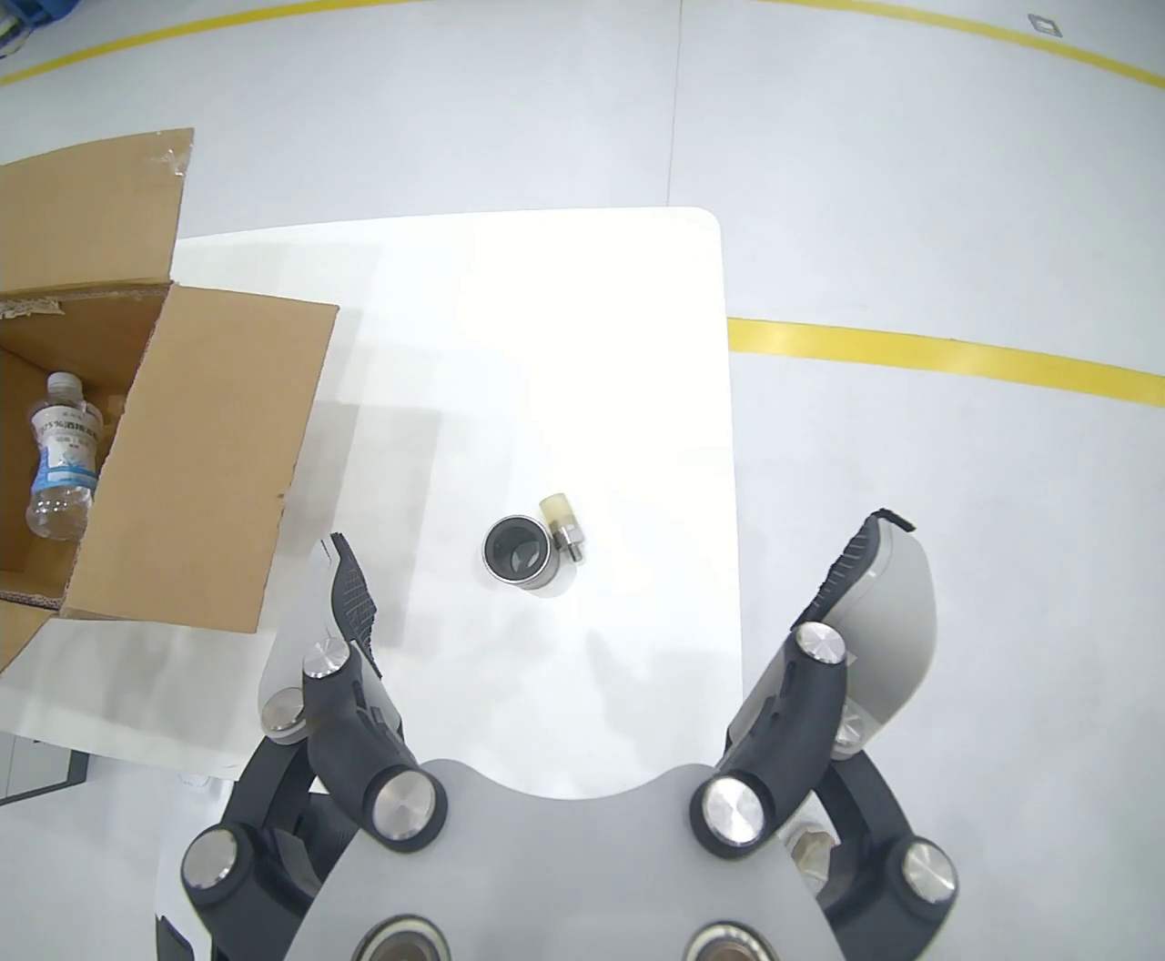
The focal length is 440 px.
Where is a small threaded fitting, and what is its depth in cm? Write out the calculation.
Location: (562, 524)
Endpoints: (550, 496), (580, 561)
Size in the image = √((580 − 550)² + (561 − 496)²) = 72 px
True size ≈ 6.1 cm
Depth = focal length × true size ÷ size in the image = 440 × 6.1 ÷ 72 = 37.3 cm
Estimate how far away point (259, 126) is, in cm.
142.7
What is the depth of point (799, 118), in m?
1.309
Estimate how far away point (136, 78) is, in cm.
158.5
